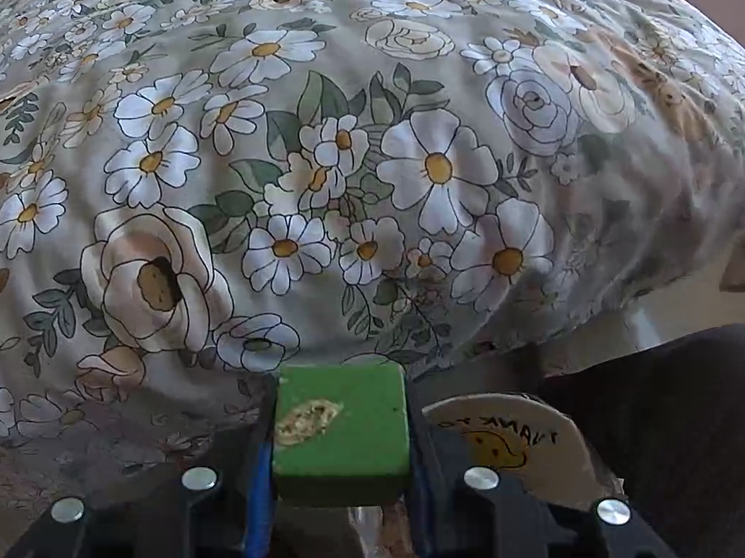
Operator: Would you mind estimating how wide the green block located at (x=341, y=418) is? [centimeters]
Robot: About 2.9 centimeters, judging by the image.
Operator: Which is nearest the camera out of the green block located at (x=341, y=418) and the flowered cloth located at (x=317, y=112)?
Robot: The closer one is the green block.
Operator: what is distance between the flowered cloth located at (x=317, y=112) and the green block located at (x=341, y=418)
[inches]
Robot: Around 8.2 inches.
